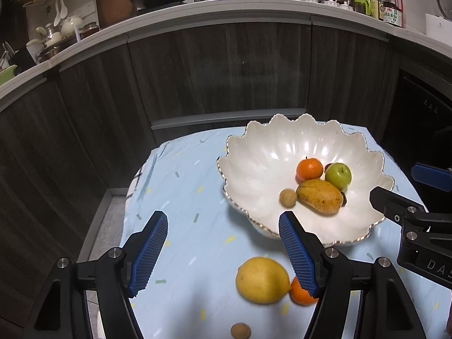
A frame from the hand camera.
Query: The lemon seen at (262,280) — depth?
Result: 17 cm or so.
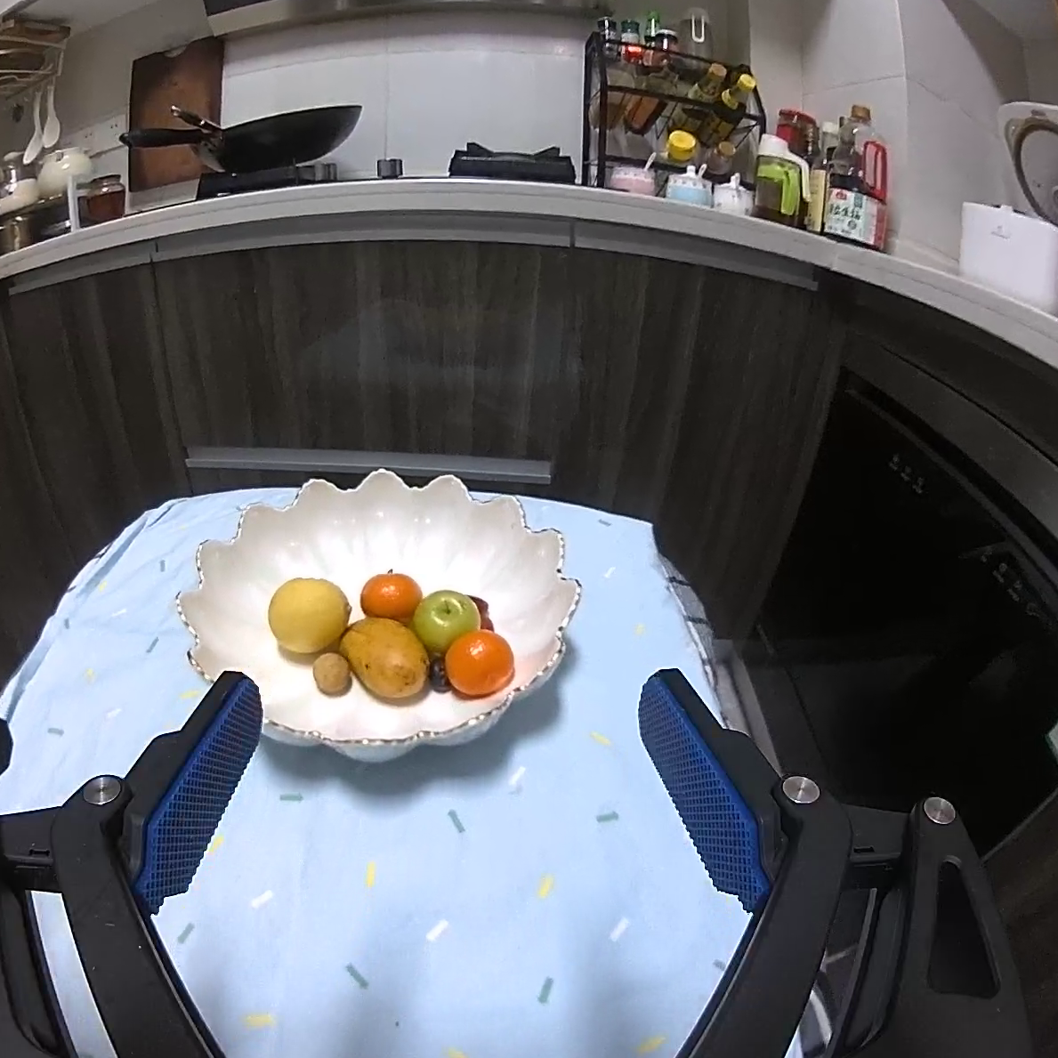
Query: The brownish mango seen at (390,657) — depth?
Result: 35 cm or so.
